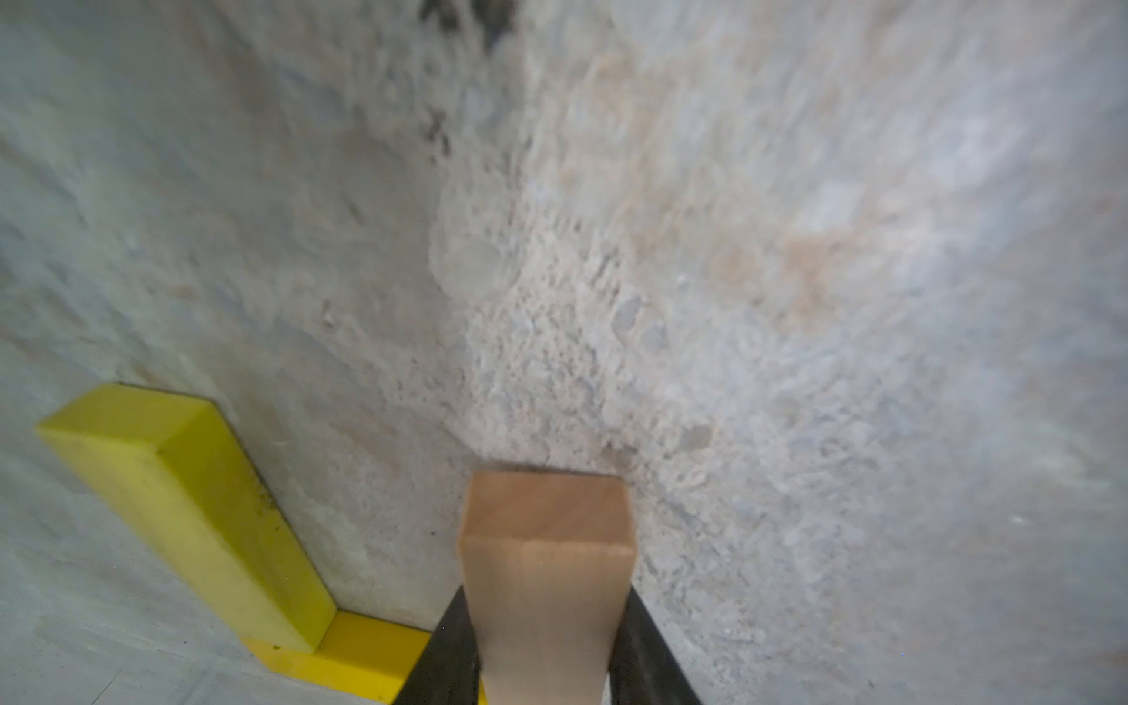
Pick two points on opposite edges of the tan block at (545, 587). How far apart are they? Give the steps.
Real span ≈ 2.9 cm
Opposite edges: (463, 587), (630, 587)
Span in pixels = 630 - 463 = 167 px
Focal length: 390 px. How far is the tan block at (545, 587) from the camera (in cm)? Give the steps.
Depth = focal length · real span / span in pixels = 390 · 2.9 / 167 = 6.8 cm
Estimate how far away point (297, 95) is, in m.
0.05
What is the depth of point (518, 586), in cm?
6.9
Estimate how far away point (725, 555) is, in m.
0.08
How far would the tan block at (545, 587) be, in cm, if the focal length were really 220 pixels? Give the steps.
Depth = focal length · real span / span in pixels = 220 · 2.9 / 167 = 3.8 cm
